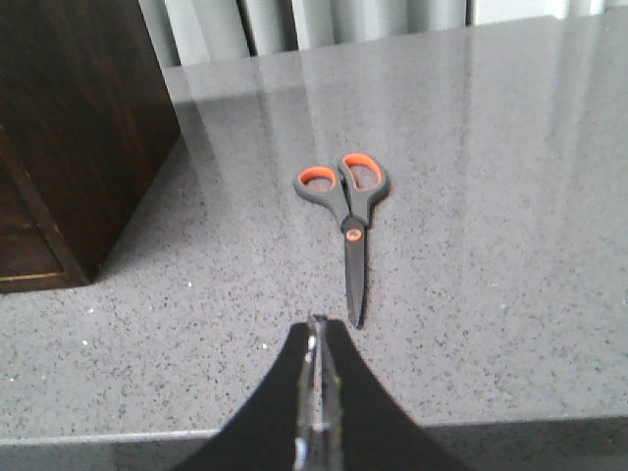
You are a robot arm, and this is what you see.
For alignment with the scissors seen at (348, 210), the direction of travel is right.
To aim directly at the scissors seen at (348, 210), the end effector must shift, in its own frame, down.
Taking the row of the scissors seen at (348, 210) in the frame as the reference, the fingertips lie below it.
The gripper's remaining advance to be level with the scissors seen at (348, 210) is 25.1 centimeters.
